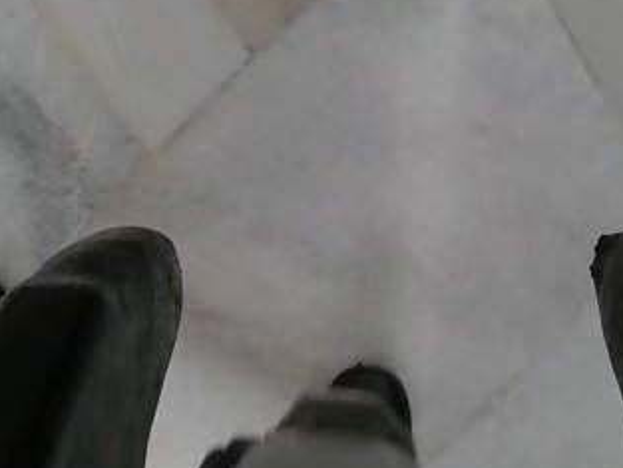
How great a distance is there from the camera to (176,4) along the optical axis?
2.083ft

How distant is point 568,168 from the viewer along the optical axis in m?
0.608

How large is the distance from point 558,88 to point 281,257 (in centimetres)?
25.1

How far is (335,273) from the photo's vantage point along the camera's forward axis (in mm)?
625

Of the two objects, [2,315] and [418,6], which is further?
[418,6]

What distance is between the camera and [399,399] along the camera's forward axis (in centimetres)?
61.4

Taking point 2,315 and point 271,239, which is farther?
point 271,239

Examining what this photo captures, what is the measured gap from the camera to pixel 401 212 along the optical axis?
62.0cm

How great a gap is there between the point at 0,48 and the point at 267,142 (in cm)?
23.0

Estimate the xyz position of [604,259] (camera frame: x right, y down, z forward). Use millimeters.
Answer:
(37, 3, 101)

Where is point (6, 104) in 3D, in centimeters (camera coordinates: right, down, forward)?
(-24.4, -10.4, 65.0)

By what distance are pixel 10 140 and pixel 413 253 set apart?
1.092 ft

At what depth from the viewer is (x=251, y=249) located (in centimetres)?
63.2

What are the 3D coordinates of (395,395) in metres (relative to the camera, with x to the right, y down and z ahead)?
(0.064, 0.122, 0.612)

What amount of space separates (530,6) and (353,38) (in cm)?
14.0

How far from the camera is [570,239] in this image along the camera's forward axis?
0.608 metres

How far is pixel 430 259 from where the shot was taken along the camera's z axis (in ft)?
2.027

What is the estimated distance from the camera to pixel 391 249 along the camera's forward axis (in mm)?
621

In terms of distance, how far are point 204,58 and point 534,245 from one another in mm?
296

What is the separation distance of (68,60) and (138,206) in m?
0.130
